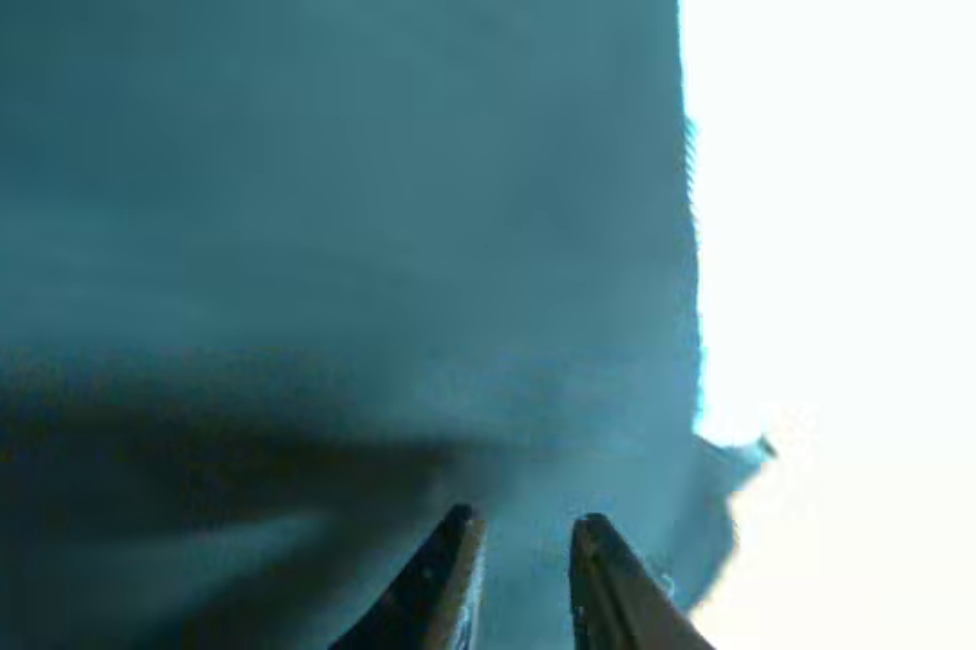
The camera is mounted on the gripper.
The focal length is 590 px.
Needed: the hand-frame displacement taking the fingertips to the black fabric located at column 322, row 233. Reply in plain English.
The fingertips will meet the black fabric located at column 322, row 233 after a gripper-frame move of 27 mm to the left, 49 mm up and 4 mm forward.
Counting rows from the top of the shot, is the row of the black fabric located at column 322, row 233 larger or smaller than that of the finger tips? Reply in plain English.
The row number is smaller for the black fabric located at column 322, row 233.
